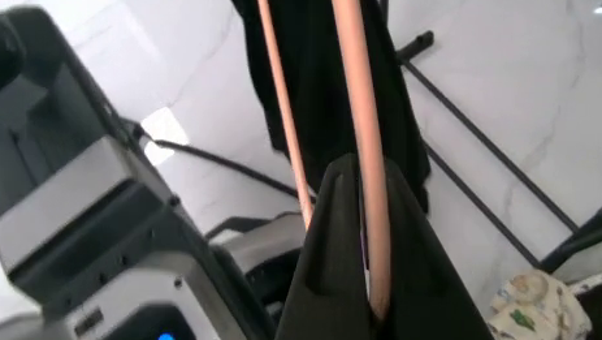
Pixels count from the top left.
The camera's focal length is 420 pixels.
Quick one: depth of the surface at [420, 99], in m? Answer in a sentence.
The distance from the camera to the surface at [420, 99] is 1.248 m.

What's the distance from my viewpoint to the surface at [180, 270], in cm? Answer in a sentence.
The surface at [180, 270] appears at a camera distance of 35.0 cm.

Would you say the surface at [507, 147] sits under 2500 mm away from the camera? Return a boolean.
True

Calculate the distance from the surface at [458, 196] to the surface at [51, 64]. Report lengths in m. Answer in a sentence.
The segment joining the surface at [458, 196] and the surface at [51, 64] has a length of 0.992 m.

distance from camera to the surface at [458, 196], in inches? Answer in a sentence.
The distance from the camera to the surface at [458, 196] is 44.5 in.

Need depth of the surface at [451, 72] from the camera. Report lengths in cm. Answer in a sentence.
In camera coordinates, the surface at [451, 72] has a depth of 127.4 cm.

